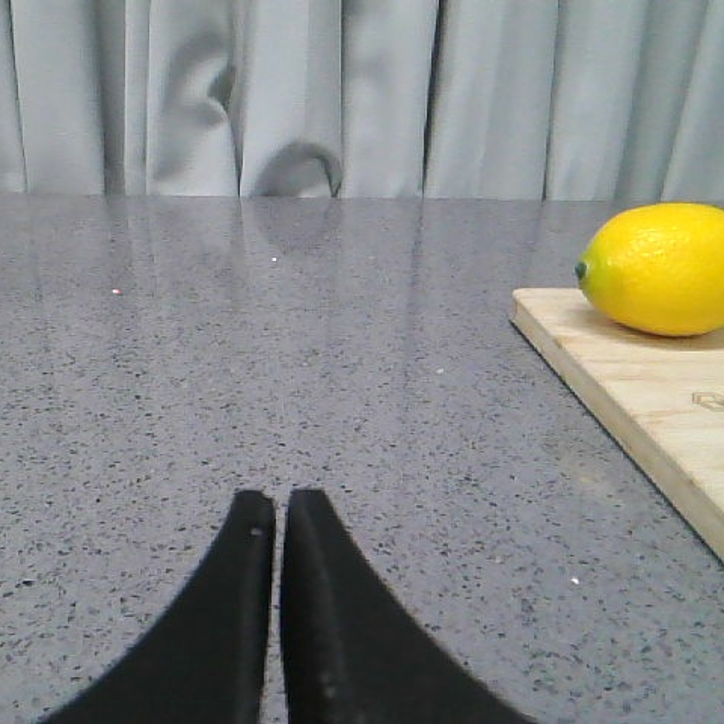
The axial distance from the jaws to the lemon is twenty-three centimetres.
Relative to my fingers, the lemon is on my right.
